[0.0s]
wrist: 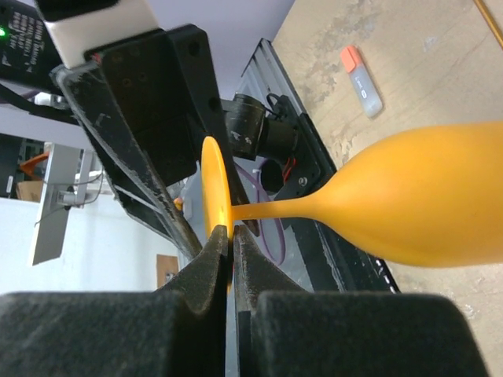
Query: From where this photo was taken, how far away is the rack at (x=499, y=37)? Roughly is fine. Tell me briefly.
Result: Estimated at 0.32 m.
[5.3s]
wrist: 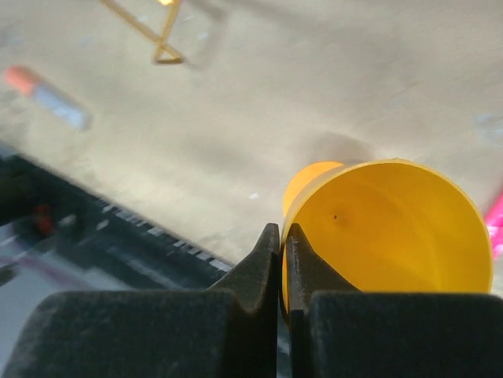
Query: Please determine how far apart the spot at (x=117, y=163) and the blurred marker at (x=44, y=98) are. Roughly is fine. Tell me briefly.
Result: Looks like 0.11 m.
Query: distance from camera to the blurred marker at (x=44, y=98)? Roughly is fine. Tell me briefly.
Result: Close to 0.43 m.
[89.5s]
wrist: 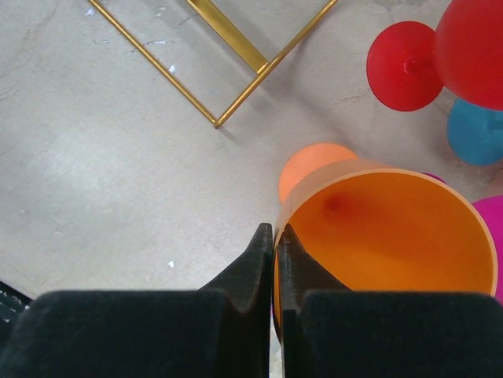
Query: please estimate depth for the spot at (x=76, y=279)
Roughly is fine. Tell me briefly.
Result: 0.31 m or so.
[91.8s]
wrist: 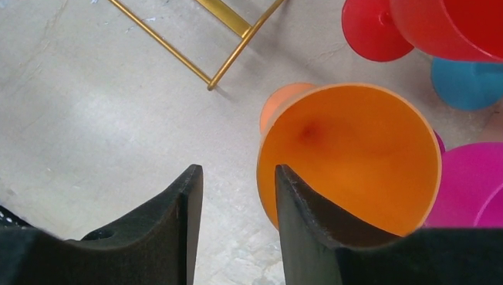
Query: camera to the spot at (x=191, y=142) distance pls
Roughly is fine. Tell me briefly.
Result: Its depth is about 0.32 m.
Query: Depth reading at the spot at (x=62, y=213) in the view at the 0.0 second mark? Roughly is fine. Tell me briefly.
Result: That's 1.15 m.
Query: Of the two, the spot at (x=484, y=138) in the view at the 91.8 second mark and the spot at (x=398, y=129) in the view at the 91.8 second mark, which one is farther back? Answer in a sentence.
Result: I think the spot at (x=484, y=138) in the view at the 91.8 second mark.
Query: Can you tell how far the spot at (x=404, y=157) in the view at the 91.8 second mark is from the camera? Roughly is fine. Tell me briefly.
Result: 0.18 m.
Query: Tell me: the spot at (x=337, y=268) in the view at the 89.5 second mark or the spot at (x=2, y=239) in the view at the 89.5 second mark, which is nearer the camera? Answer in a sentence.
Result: The spot at (x=337, y=268) in the view at the 89.5 second mark is closer to the camera.
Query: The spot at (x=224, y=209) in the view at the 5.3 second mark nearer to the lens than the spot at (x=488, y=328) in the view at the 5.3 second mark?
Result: no
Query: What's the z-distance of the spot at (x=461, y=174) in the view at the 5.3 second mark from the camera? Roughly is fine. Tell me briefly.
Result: Roughly 0.27 m.
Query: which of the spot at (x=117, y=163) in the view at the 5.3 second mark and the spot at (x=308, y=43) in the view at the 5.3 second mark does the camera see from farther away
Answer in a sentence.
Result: That would be the spot at (x=117, y=163) in the view at the 5.3 second mark.
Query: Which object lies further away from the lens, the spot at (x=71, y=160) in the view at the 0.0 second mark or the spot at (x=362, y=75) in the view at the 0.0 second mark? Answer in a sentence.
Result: I think the spot at (x=71, y=160) in the view at the 0.0 second mark.
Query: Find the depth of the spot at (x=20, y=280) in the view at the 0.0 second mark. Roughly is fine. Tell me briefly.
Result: The depth is 2.28 m.
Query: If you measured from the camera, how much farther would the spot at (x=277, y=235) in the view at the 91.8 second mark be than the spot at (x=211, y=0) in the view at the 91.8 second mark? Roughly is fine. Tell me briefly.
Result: My estimate is 0.09 m.
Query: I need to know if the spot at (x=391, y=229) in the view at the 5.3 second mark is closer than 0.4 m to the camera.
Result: yes
